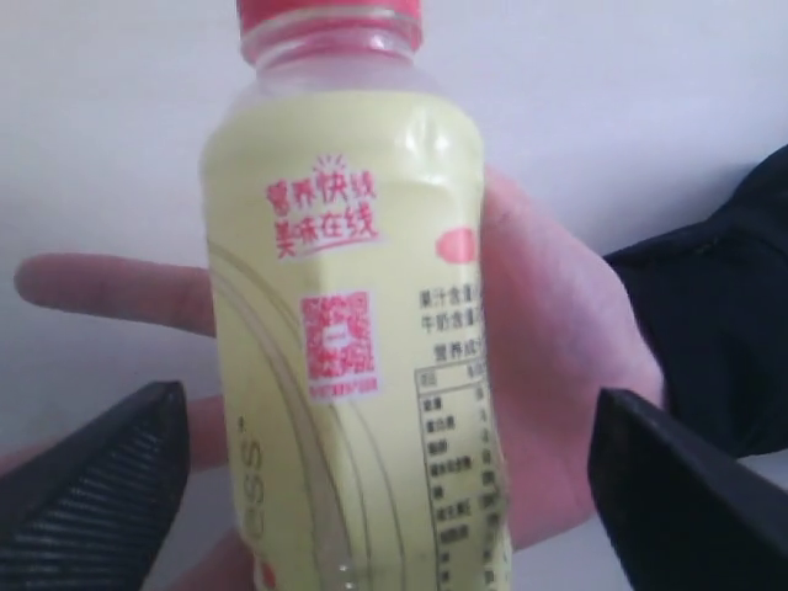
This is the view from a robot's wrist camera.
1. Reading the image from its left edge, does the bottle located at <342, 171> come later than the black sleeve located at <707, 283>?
No
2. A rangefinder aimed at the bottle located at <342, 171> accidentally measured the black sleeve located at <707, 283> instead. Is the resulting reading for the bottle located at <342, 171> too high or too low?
Too high
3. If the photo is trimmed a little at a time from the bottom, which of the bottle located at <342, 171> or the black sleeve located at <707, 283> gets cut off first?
The black sleeve
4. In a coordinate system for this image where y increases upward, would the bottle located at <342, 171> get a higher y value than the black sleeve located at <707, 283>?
Yes
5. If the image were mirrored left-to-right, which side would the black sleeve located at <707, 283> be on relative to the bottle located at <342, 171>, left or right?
Left
